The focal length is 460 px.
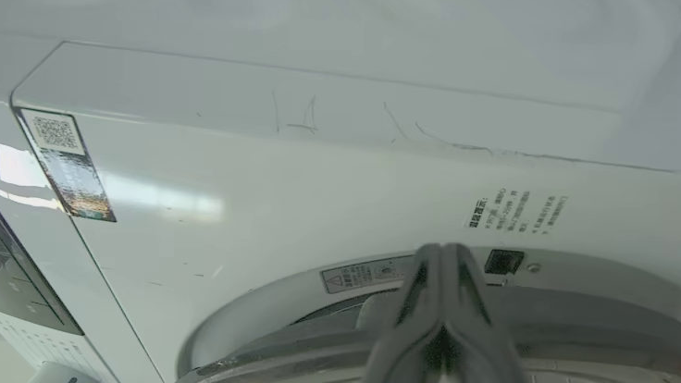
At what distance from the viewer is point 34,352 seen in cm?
39.0

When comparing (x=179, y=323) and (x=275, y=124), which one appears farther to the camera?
(x=179, y=323)

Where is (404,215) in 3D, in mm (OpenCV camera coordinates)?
(33, 12, 235)

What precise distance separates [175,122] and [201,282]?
11.0 centimetres

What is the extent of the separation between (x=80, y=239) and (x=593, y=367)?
28.3cm

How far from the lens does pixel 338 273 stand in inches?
10.57

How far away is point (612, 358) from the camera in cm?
20.4

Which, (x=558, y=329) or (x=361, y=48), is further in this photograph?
(x=361, y=48)

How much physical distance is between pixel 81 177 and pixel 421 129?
6.39 inches

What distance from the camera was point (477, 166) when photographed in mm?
213

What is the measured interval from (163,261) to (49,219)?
57 mm

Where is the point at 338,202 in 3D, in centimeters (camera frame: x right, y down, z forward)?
(-0.1, 0.5, 23.2)

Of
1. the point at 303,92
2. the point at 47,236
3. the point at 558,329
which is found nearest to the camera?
the point at 558,329

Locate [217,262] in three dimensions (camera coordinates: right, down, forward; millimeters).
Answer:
(-68, 40, 274)

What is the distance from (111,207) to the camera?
0.26m

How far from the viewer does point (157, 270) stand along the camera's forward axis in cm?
28.6

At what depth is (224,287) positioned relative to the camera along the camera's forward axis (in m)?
0.29

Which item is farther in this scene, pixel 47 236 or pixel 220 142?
pixel 47 236

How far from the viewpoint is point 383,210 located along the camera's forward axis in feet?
0.77

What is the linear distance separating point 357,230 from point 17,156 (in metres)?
0.16

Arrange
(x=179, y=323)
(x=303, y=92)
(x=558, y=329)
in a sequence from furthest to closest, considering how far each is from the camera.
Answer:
(x=179, y=323), (x=303, y=92), (x=558, y=329)

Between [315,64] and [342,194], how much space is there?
0.08 m

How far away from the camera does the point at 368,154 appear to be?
0.700 ft
